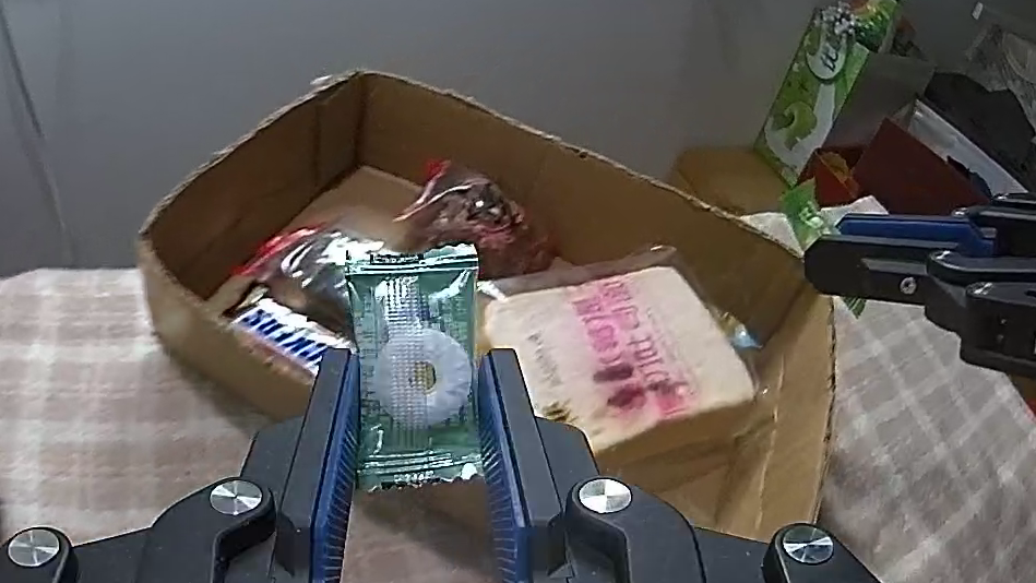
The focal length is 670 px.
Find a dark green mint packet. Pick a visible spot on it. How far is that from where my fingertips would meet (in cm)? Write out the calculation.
Where the fingertips would meet: at (418, 371), depth ≈ 13.1 cm
Dark green mint packet: at (412, 365), depth ≈ 11.8 cm
Ahead = object depth − fingertip depth = 11.8 − 13.1 = -1.3 cm
Right of the fingertips ≈ -0.1 cm
Down from the fingertips ≈ -0.5 cm
Straight-line distance = √(ahead² + right² + down²) = √((-1.3)² + (-0.1)² + (-0.5)²) = 1.4 cm
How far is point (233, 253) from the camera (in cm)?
29.5
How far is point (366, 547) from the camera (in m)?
0.22
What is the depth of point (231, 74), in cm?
65.9
